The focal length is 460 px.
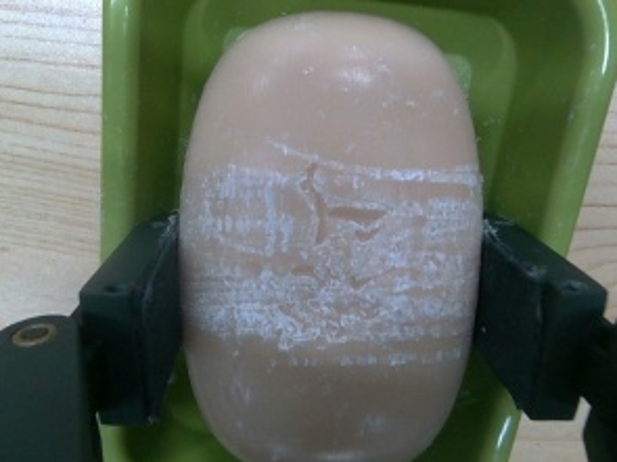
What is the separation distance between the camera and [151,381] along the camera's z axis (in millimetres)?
68

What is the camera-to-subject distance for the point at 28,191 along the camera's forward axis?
119 mm

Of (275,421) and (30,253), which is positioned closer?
(275,421)

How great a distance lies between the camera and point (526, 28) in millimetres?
92

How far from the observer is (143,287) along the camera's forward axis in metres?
0.07

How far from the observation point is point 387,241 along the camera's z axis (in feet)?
0.23

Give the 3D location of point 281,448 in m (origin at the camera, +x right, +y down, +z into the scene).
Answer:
(-0.005, 0.037, 0.078)

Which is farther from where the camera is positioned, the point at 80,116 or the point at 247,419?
the point at 80,116

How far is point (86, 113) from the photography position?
0.11m

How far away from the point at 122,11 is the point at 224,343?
0.06m

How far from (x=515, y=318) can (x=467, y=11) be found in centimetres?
6.8

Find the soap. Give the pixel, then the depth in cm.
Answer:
[329,241], 7.1 cm

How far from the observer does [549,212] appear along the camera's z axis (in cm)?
8.3

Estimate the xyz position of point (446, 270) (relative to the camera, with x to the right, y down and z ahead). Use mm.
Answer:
(23, 7, 75)

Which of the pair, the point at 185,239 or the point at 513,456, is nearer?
the point at 185,239

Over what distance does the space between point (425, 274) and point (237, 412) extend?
4.0 cm

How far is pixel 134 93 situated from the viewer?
80 millimetres
